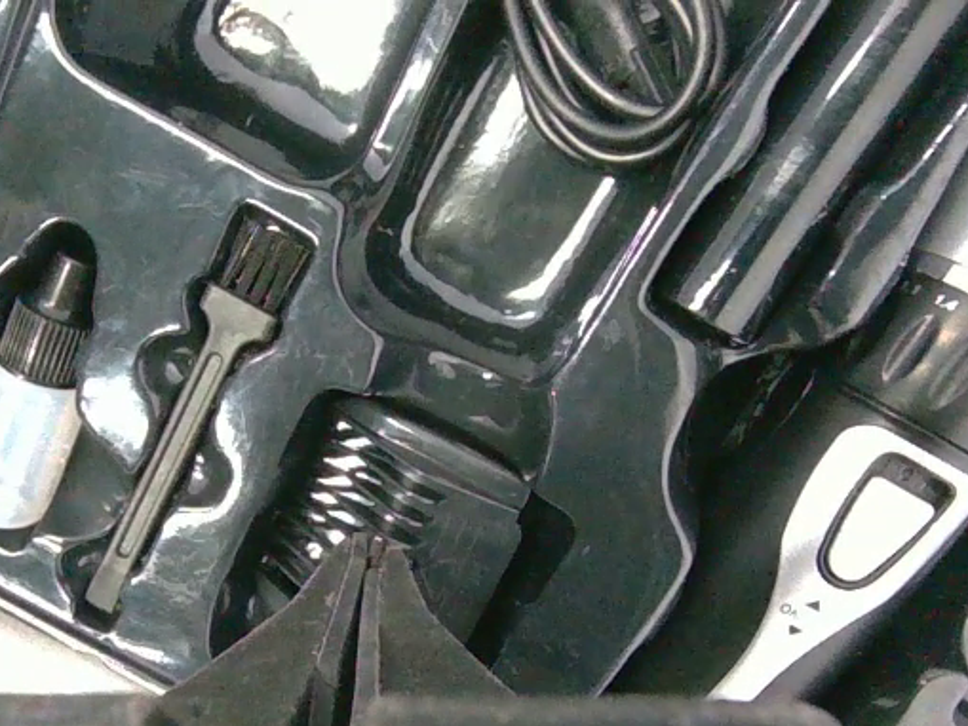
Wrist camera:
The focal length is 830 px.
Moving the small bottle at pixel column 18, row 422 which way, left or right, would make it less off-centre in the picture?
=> right
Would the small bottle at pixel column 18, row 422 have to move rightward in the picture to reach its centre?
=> yes
